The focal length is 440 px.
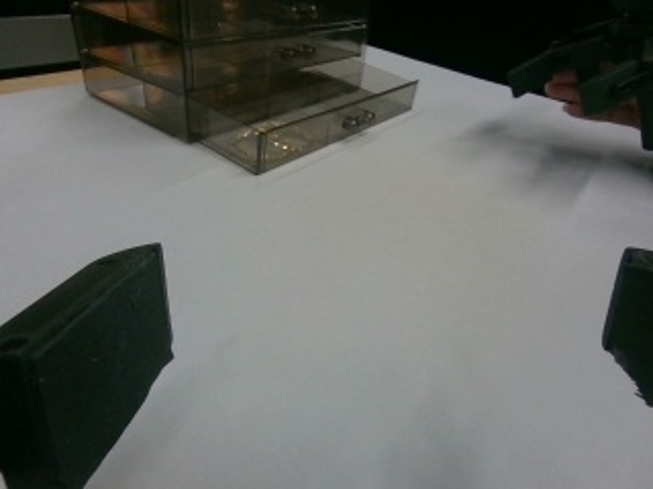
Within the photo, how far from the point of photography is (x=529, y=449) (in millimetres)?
161

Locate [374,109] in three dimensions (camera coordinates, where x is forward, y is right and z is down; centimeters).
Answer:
(39.5, 4.3, -12.1)

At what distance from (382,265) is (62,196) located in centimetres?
19.2

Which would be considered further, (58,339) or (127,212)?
(127,212)

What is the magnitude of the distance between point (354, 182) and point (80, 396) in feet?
0.87

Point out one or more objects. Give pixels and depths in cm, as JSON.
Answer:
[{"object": "open drawer", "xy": [315, 123], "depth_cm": 33.2}, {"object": "cabinet", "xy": [219, 66], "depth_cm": 32.8}]

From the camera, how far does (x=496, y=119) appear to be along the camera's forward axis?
1.527ft

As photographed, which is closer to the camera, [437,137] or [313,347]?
[313,347]

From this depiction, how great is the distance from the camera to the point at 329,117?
1.121ft

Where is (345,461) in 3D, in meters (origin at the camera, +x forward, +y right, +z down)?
(0.151, 0.007, 0.075)

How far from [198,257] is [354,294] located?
82mm

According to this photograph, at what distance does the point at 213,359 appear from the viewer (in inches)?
7.12

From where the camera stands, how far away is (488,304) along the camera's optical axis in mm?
224

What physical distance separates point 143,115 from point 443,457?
327mm

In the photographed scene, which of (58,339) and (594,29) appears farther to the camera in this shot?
(594,29)

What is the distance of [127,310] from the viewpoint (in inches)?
2.99

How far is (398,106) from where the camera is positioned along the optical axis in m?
0.43

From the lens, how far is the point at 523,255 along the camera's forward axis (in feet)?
0.87
